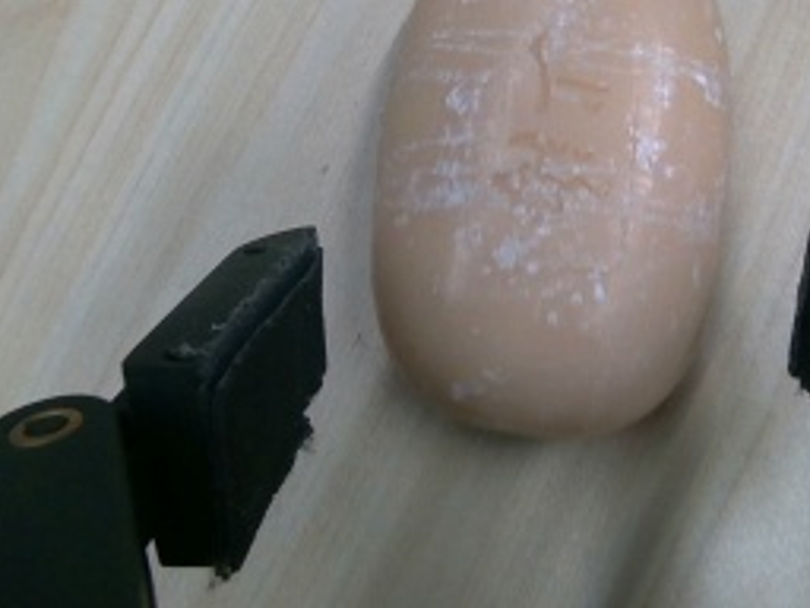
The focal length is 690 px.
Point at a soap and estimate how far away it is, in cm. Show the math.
Pixel: (548, 178)
Edges: (377, 160), (721, 181)
Size in the image = sqrt((721 - 377)^2 + (181 - 160)^2) = 345 px
Actual size ≈ 5.6 cm
Depth = focal length * actual size / size in the image = 690 * 5.6 / 345 = 11.2 cm
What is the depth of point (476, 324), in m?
0.102
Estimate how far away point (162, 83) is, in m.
0.139
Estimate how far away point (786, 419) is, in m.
0.123
